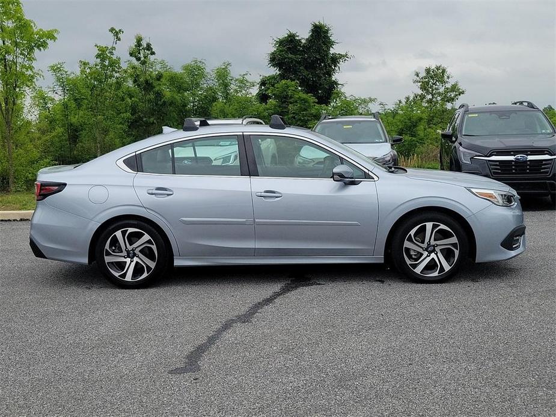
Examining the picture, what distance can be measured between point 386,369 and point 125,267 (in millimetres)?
3316

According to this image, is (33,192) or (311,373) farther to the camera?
(33,192)

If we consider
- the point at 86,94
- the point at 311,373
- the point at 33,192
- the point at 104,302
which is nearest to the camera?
the point at 311,373

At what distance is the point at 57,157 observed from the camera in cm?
2427

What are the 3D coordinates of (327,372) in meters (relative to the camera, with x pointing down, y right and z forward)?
(1.05, 0.32, 4.34)

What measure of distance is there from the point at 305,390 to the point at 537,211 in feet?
30.1

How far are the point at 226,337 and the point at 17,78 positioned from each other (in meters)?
12.6

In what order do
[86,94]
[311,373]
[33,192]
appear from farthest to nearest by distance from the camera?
1. [86,94]
2. [33,192]
3. [311,373]

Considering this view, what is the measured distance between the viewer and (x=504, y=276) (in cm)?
705

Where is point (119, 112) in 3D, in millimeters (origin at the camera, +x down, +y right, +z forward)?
(-3112, -5151, 22031)

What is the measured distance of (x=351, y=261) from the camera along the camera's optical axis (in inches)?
269

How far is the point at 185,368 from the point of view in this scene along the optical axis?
4488mm

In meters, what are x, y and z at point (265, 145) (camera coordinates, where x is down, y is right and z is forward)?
(-0.66, -0.12, 7.04)

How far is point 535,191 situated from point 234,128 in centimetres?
709

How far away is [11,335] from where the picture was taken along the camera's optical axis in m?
5.35

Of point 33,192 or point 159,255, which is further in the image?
point 33,192

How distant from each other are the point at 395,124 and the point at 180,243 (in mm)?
18229

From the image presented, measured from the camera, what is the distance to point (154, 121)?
73.9ft

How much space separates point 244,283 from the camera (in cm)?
698

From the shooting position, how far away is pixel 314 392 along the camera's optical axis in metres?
4.03

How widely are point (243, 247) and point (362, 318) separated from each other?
5.56 ft

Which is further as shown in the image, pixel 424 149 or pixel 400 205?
pixel 424 149

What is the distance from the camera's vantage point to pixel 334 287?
6.71 meters
